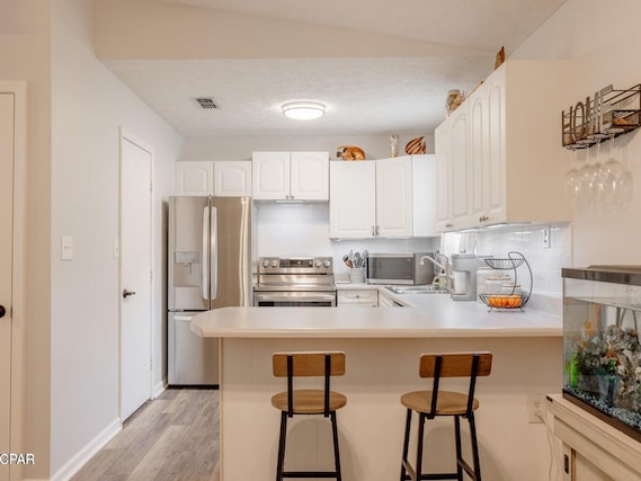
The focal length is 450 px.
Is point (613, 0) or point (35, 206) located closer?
point (613, 0)

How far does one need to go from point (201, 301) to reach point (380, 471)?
2.49 meters

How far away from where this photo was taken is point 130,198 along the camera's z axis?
11.6 feet

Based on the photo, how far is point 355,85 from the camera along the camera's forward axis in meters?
3.50

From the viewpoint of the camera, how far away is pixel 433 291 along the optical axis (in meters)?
4.10

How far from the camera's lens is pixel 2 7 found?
2439 millimetres

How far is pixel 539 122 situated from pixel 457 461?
171 cm

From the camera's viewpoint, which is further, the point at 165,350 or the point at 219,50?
the point at 165,350

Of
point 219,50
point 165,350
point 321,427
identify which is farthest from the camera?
point 165,350

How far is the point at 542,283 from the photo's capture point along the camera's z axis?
265 centimetres

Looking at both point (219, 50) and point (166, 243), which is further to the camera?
point (166, 243)

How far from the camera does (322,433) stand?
233cm

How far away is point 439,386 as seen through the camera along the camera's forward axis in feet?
7.67

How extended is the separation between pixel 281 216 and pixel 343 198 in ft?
2.65

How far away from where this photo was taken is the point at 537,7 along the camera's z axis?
2497 mm

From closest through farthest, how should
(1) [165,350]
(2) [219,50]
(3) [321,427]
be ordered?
(3) [321,427], (2) [219,50], (1) [165,350]

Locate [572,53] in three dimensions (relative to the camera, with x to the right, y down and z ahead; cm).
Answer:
(130, -96, 236)

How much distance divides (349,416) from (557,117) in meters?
1.88

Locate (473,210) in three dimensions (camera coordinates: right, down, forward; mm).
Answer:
(936, -186, 2791)

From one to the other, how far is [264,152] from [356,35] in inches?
78.0

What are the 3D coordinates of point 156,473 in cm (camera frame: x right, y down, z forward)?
(-96, 136, 264)

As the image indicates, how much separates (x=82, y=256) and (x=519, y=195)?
8.33 ft

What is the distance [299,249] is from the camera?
515 cm
